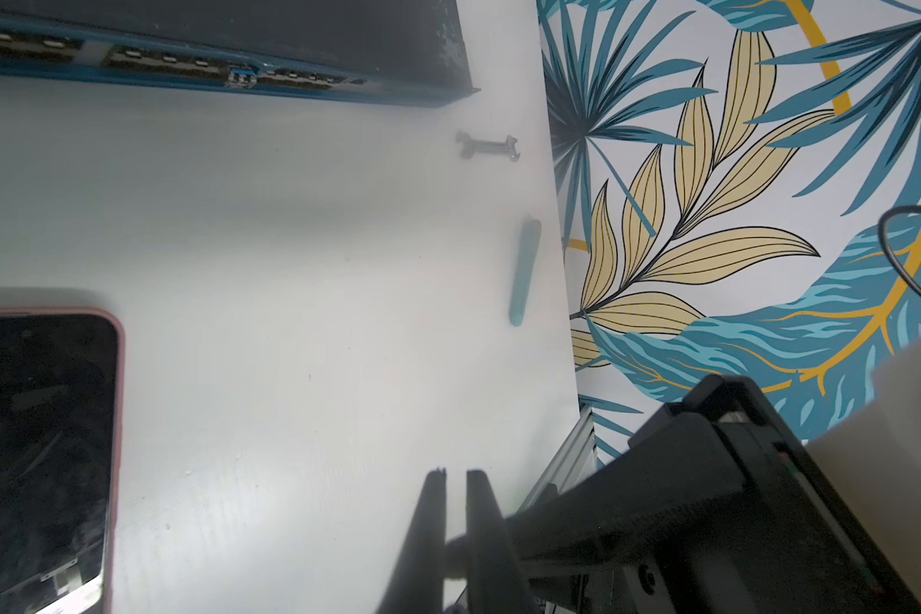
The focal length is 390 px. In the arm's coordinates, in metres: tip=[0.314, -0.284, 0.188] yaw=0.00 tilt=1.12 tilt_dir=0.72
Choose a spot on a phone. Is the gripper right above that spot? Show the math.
Phone: pixel (10, 379)
Spot straight below the gripper: (160, 413)
Offset right in the image ≈ -0.052 m
Offset up in the image ≈ 0.020 m
Image right, in the arm's axes = (cos(yaw), sin(yaw)) = (cos(0.00), sin(0.00)) = (1.000, 0.000)
Image up, in the arm's axes = (-sin(yaw), cos(yaw)) = (0.000, 1.000)
Move = offset right × image right + offset up × image up = -0.052 × (1.000, 0.000) + 0.020 × (0.000, 1.000) = (-0.052, 0.020) m
Goal = tip + move = (0.314, -0.284) + (-0.052, 0.020) = (0.262, -0.264) m
Distance to move = √((-0.052)² + 0.020²) = 0.056 m
Lined up (within 0.02 m)? 0.056 ≥ 0.02, so no
